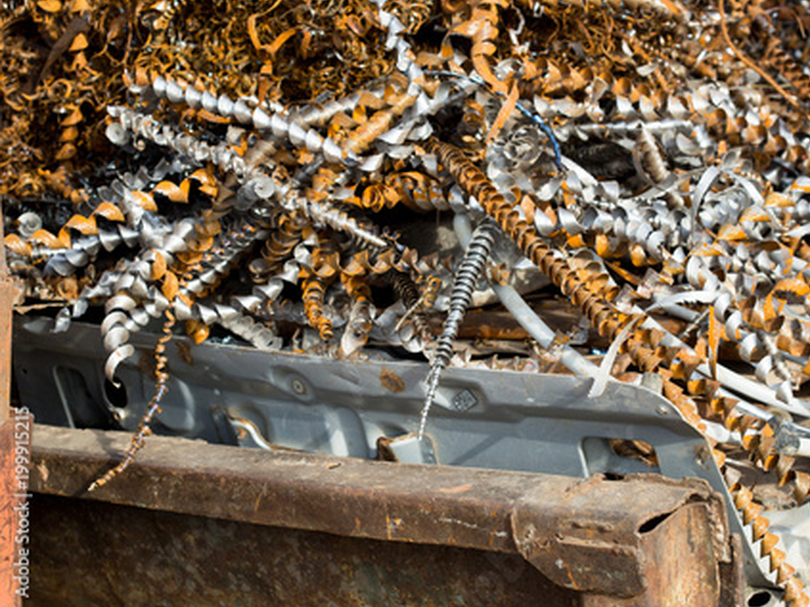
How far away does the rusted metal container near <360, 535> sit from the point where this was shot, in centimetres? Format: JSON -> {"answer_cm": 220.7}
